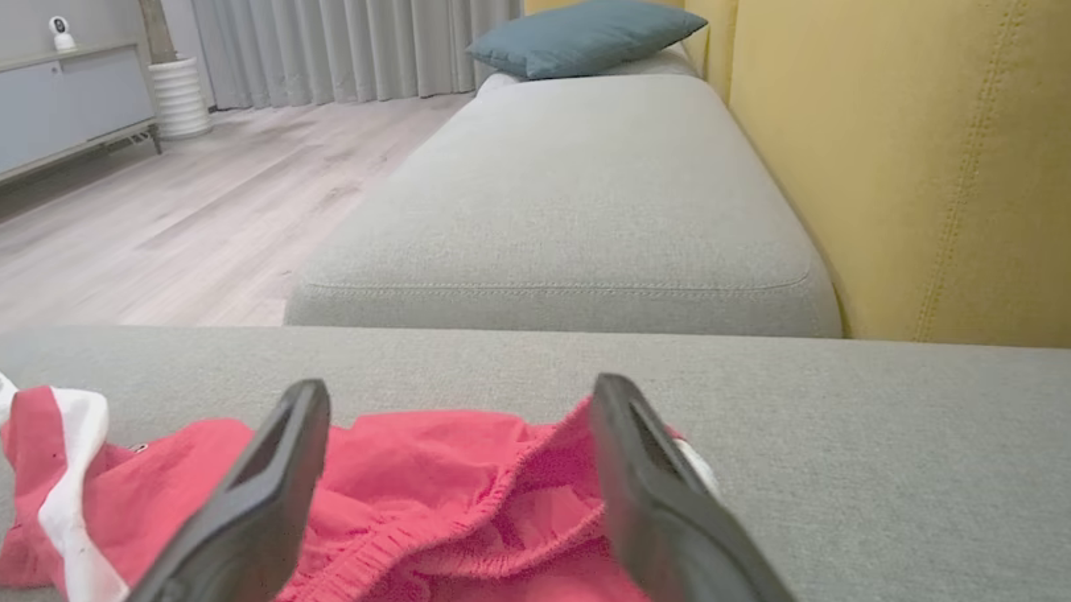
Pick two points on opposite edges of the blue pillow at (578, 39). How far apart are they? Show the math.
Real size ≈ 51.4 cm
Edges: (487, 63), (687, 12)
Size in pixels = √((687 - 487)² + (63 - 12)²) = 206 px
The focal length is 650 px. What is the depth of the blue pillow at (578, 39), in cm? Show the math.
Depth = focal length · real size / size in pixels = 650 · 51.4 / 206 = 162.2 cm
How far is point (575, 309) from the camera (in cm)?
60.8
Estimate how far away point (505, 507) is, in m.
0.253
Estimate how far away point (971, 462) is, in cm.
29.5
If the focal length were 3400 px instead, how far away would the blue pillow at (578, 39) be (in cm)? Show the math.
Depth = focal length · real size / size in pixels = 3400 · 51.4 / 206 = 848.3 cm
